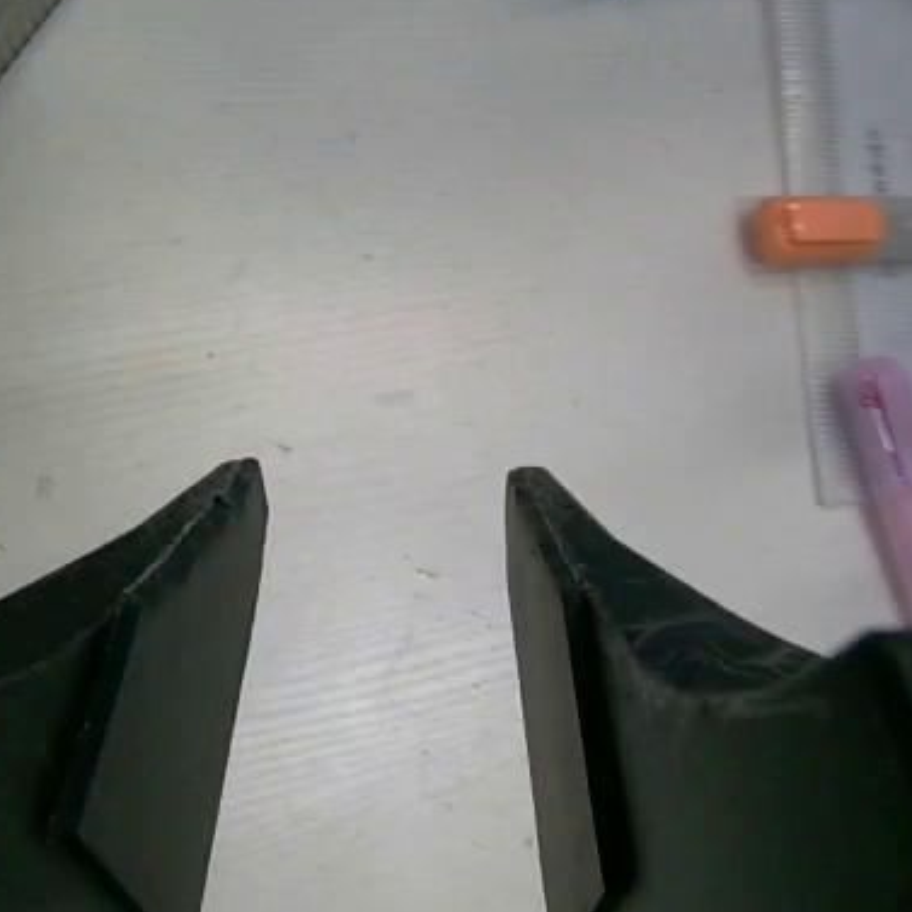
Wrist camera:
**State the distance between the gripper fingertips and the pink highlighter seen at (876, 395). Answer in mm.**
242 millimetres

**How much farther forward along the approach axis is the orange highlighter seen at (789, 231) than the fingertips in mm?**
165 millimetres

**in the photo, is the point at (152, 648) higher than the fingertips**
no

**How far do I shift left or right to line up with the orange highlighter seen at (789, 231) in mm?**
133 millimetres right

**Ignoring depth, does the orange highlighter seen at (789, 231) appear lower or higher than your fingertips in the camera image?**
higher

